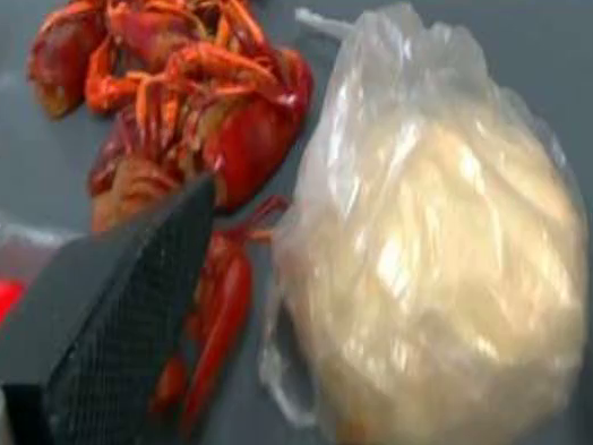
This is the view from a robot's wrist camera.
Input: Checking: how far is the crayfish shells at (177,87) from my camera right now? I need it in mm. Return JSON.
Output: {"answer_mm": 219}
Input: Range to point (93,434)? I need it in mm. Return JSON.
Output: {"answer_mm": 84}
Input: Which one is more distant from the lens: point (0,428) or point (471,284)? Return JSON.
Output: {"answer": "point (471,284)"}
Input: Point (65,317) further away than point (467,247)? Return JSON.
Output: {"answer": false}
Input: how far is it point (471,284) to the crayfish shells at (177,87)
I need it in mm. Return JSON.
Output: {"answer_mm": 141}
